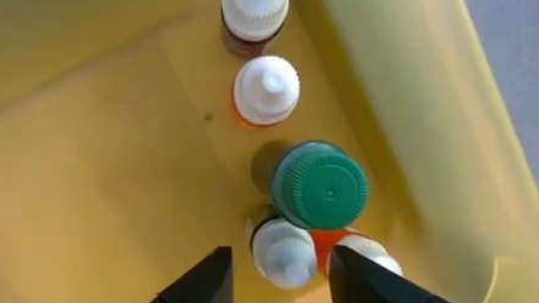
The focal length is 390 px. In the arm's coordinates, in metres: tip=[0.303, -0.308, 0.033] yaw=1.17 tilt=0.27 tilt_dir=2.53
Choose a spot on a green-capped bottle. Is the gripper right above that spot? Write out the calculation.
Green-capped bottle: pixel (319, 188)
Spot straight below the gripper: (289, 267)
Gap right in the picture ~ 0.001 m
Gap up in the picture ~ 0.023 m
Picture right, in the arm's axes = (cos(yaw), sin(yaw)) = (cos(1.17), sin(1.17)) = (0.390, 0.921)
Picture up, in the arm's axes = (-sin(yaw), cos(yaw)) = (-0.921, 0.390)
Move = gap right * picture right + gap up * picture up = 0.001 * (0.390, 0.921) + 0.023 * (-0.921, 0.390) = (-0.021, 0.010) m
Goal = tip + move = (0.303, -0.308) + (-0.021, 0.010) = (0.282, -0.298) m
Length of the move = sqrt((-0.021)**2 + 0.010**2) = 0.023 m
Lined up (within 0.02 m)? 0.023 >= 0.02, so no
